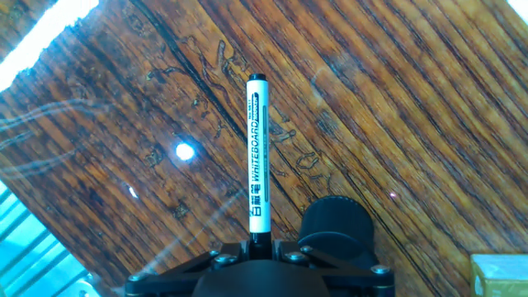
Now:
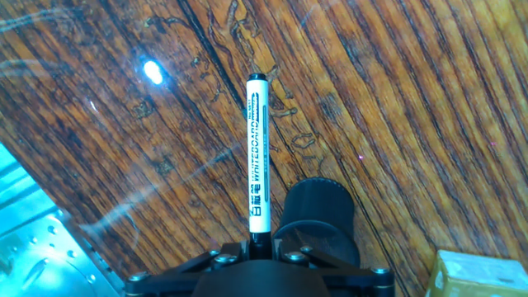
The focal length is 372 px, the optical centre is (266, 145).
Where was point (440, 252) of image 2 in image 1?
[474, 256]
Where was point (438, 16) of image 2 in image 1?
[409, 19]
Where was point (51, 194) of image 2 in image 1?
[80, 257]
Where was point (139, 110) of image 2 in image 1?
[151, 158]
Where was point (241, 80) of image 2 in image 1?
[238, 113]
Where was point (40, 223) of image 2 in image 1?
[72, 289]
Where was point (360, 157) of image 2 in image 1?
[367, 167]
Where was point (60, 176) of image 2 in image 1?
[86, 238]
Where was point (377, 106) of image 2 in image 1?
[371, 113]
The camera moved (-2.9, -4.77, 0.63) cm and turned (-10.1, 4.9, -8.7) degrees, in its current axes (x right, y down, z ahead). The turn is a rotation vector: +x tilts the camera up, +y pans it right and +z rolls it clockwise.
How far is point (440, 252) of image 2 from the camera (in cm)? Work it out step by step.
In image 1: (474, 256)
Lens distortion: small
With the camera's turn undone = (474, 256) rotated by (10.1, -4.9, 8.7) degrees = (414, 210)
Shift in y = 210 - 252 = -42 px
Pixels from centre = 210 - 145 = 65 px
Depth = (focal length * move down - pixels from centre * move ahead) / shift = (372 * (-4.77) - 65 * 0.63) / (-42) = (-1774.44 - 40.95) / (-42) = -1815.39 / (-42) = 43.2 cm
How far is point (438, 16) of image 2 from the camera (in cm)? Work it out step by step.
In image 1: (409, 19)
Lens distortion: small
With the camera's turn undone = (409, 19) rotated by (10.1, -4.9, 8.7) degrees = (406, -31)
Shift in y = -31 - 16 = -47 px
Pixels from centre = -31 - 145 = -176 px
Depth = (focal length * move down - pixels from centre * move ahead) / shift = (372 * (-4.77) - (-176) * 0.63) / (-47) = (-1774.44 - (-110.88)) / (-47) = -1663.56 / (-47) = 35.4 cm
